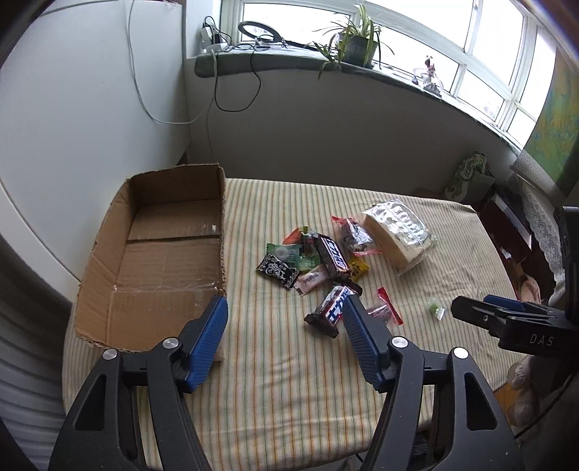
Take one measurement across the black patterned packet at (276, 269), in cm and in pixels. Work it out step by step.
Actual span ≈ 5.0 cm
Edges: (261, 261), (296, 281)
Span in the image = √((296 − 261)² + (281 − 261)²) = 40 px
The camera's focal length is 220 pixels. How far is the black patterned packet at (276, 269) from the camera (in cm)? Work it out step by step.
Depth = focal length × actual span ÷ span in the image = 220 × 5.0 ÷ 40 = 27.5 cm
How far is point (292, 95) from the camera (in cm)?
57.5
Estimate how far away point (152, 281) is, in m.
0.246
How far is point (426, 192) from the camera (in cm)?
86.8
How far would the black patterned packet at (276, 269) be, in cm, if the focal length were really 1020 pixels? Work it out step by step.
Depth = focal length × actual span ÷ span in the image = 1020 × 5.0 ÷ 40 = 127.5 cm
